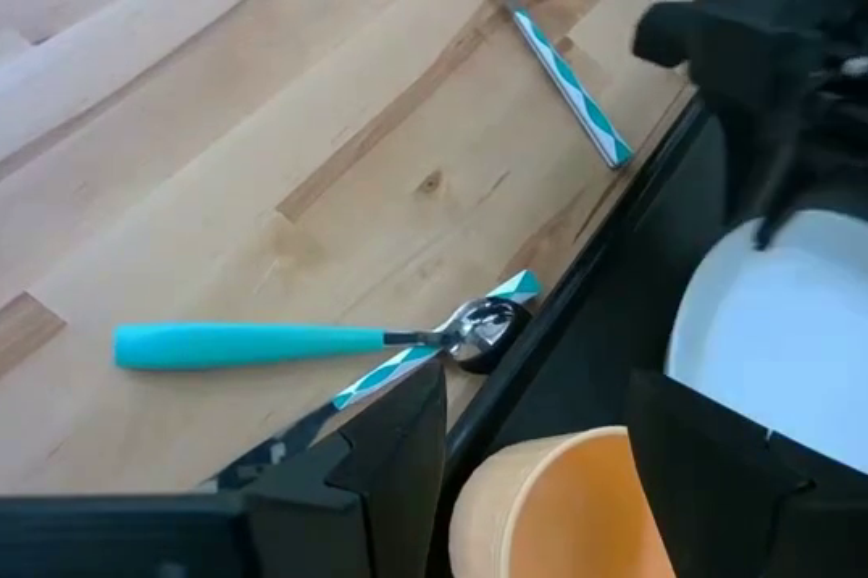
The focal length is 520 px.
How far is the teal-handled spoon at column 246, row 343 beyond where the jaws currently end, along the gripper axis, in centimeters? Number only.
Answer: 11.1
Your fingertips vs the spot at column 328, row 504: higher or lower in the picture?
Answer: higher
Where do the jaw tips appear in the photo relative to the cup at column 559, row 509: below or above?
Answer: above
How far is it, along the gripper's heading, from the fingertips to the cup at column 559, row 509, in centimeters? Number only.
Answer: 9.6
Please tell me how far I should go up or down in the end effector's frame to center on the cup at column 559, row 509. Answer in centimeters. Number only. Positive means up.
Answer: -11.9
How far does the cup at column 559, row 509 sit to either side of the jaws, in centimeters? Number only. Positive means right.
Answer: +2.1
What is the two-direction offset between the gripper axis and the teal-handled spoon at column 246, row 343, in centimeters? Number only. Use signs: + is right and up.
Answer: (-11.8, -4.2)
